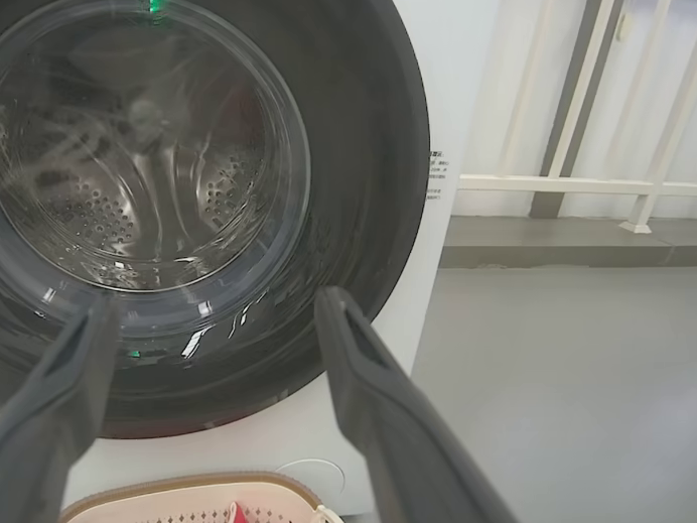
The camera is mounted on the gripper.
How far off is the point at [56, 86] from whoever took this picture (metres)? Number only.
0.366
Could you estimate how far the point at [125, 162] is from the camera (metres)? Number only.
0.413
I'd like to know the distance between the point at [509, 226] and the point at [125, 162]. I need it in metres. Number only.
1.445
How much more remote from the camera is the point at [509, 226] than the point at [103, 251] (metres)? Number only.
1.243
